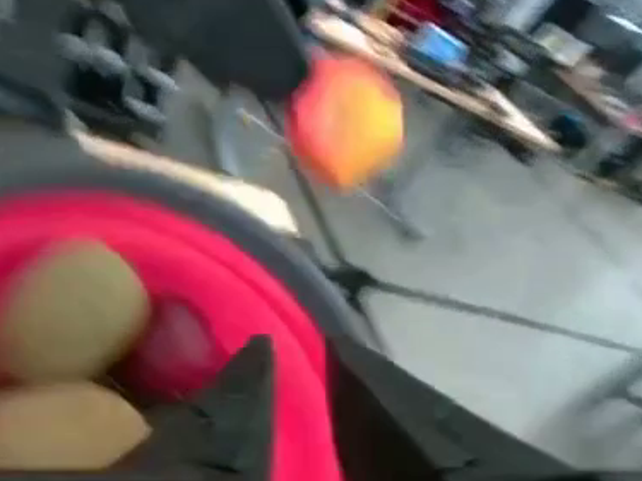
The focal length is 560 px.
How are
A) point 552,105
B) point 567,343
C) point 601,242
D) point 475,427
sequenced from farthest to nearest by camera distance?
1. point 552,105
2. point 601,242
3. point 567,343
4. point 475,427

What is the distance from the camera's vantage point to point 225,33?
0.15m

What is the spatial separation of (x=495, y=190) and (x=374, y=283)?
245.4 centimetres

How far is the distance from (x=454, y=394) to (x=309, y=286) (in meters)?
2.12

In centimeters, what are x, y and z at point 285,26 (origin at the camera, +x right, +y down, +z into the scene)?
(-1.0, -5.7, 15.0)

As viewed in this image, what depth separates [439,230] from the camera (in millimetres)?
3400

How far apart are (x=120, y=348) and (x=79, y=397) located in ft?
0.12

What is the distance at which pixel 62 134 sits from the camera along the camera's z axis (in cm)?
42.3

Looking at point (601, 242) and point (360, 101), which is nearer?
point (360, 101)

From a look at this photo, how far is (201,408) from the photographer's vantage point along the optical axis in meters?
0.07

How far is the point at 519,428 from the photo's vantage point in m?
2.33

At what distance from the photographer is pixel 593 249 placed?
4682 mm

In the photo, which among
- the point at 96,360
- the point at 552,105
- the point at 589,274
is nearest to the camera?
the point at 96,360

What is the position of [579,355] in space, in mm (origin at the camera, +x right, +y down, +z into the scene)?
(1392, 630, 3194)

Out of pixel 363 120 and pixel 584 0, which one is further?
pixel 584 0

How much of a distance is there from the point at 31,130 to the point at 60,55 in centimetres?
6.3

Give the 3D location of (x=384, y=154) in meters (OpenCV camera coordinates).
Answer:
(0.016, -0.022, 0.147)

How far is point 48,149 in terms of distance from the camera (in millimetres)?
214

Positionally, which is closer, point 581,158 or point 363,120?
point 363,120

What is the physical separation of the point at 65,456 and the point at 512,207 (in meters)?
4.67

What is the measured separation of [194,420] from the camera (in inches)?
2.62

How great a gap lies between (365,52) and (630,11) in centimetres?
389.5

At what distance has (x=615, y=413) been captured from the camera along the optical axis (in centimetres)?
275.5
